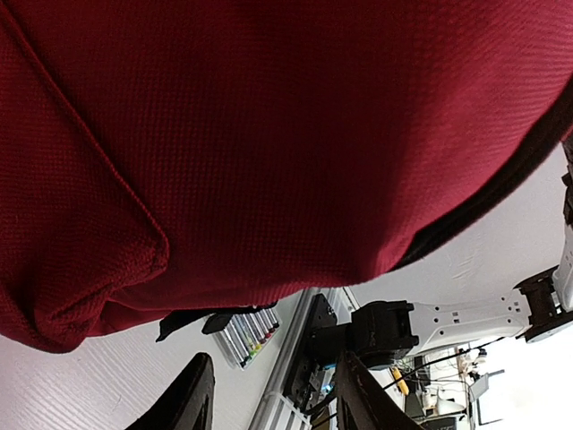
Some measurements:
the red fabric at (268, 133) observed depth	5.3 cm
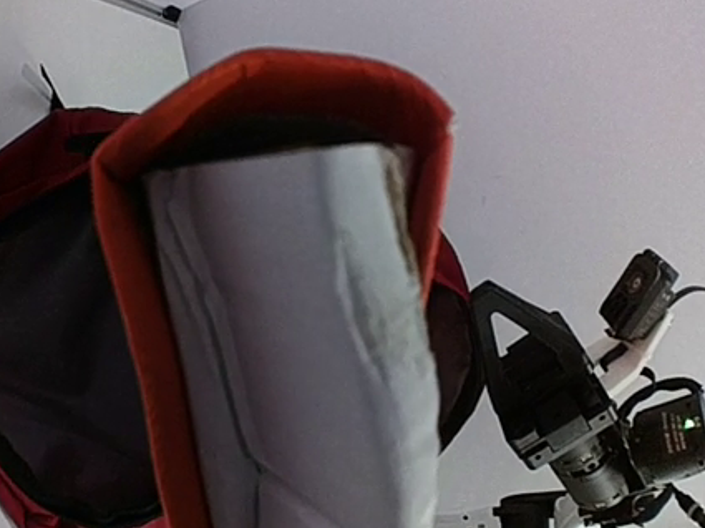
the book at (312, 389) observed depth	5.1 cm
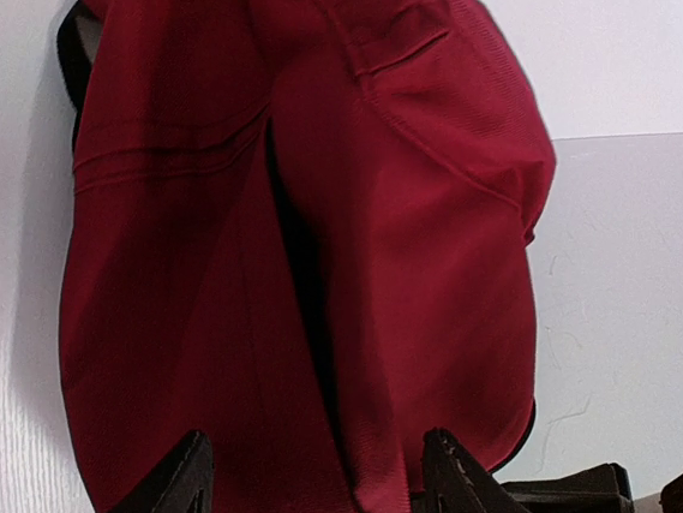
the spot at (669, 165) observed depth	70.1 cm
